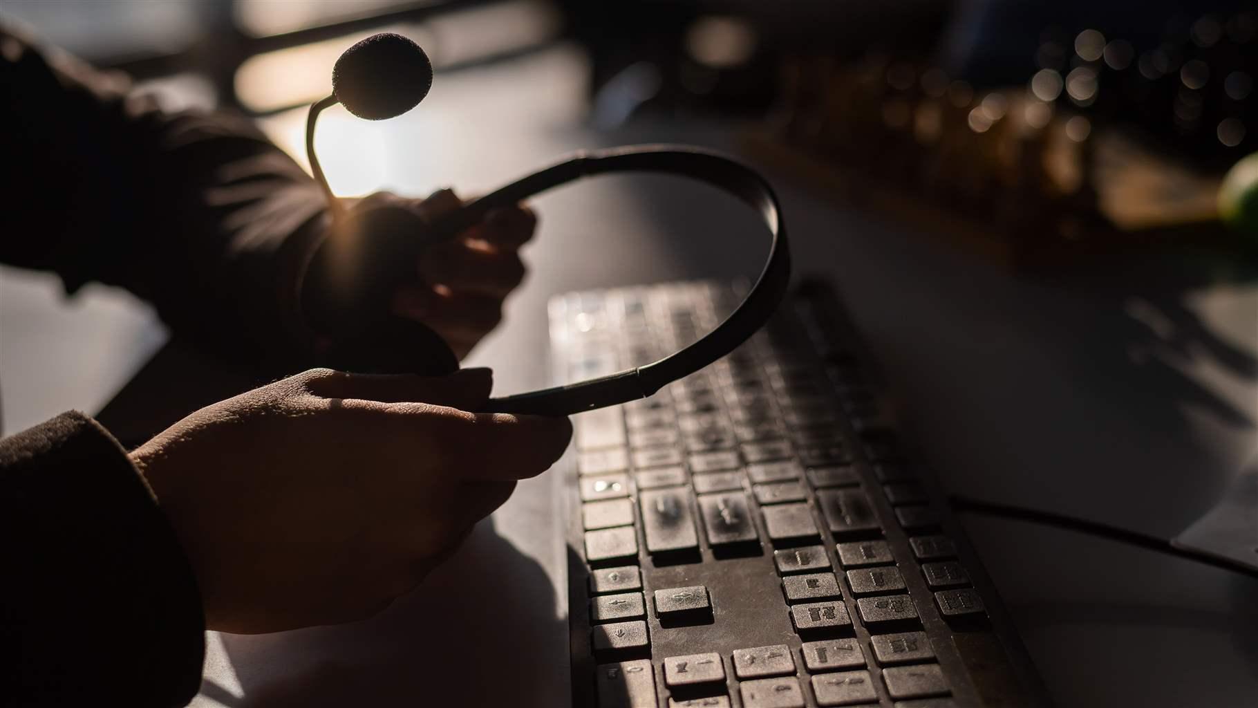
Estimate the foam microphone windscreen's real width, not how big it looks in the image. 0.027 m
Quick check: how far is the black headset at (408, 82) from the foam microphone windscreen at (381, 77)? 0.010 m
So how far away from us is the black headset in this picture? 0.379 m
